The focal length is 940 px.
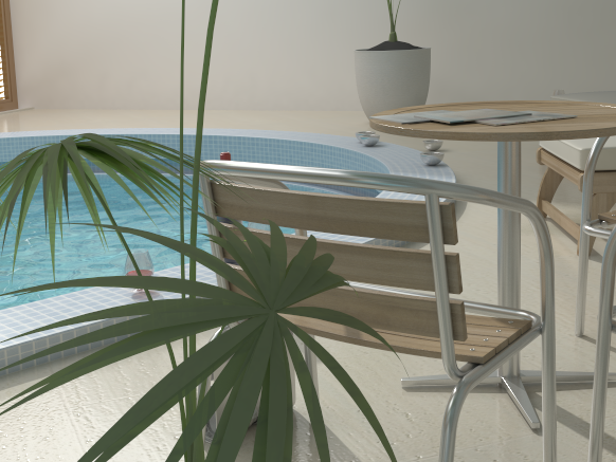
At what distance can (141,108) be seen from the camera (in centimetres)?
1021

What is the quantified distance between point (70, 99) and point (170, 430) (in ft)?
28.8

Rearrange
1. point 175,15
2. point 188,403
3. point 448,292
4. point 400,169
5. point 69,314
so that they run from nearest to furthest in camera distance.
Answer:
point 188,403 < point 448,292 < point 69,314 < point 400,169 < point 175,15

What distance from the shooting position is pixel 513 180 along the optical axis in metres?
2.40

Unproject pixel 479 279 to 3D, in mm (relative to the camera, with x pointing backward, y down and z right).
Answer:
(-3504, 176, 628)

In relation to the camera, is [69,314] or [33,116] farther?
[33,116]

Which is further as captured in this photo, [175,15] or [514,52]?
[175,15]

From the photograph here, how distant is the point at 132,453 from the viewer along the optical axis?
2205 millimetres

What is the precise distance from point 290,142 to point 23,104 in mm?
5170

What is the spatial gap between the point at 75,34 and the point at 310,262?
9942mm

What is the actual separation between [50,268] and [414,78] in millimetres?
4067

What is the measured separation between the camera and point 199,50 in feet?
32.1

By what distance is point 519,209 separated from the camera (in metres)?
1.72

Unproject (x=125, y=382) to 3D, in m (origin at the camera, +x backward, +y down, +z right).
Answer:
(-2.62, 0.42, -0.51)

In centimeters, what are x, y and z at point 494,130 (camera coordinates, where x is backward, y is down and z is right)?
(-209, -22, 41)

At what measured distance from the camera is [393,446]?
7.26 ft

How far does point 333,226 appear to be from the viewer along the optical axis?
66.9 inches

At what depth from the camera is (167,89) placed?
32.9ft

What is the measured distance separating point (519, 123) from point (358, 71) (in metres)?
5.93

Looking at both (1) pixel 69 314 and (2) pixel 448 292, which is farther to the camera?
(1) pixel 69 314

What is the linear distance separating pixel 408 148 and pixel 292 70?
139 inches

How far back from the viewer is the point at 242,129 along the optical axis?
7.49 m

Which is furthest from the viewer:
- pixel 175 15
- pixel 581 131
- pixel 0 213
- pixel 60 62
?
pixel 60 62
